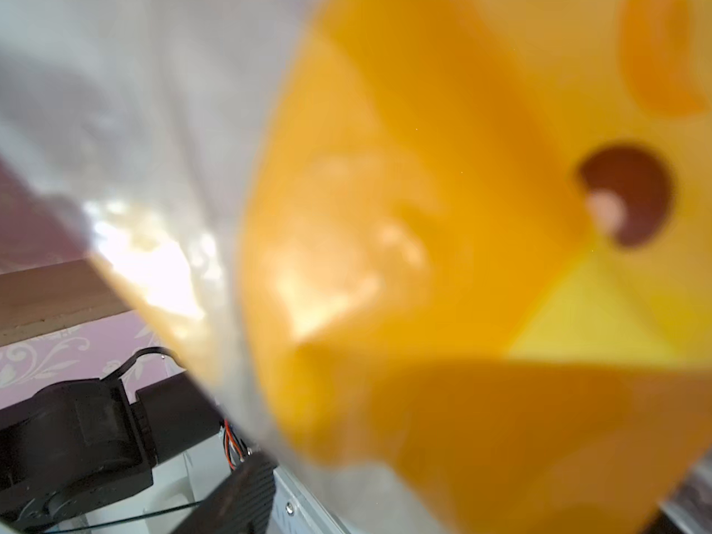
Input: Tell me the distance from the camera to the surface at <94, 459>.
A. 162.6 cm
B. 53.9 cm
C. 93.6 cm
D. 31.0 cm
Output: D
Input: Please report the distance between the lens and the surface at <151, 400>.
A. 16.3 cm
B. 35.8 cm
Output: B
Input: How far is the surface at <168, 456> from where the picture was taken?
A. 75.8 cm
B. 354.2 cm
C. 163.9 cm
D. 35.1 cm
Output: D
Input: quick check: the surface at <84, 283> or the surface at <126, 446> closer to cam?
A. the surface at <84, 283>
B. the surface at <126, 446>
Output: B
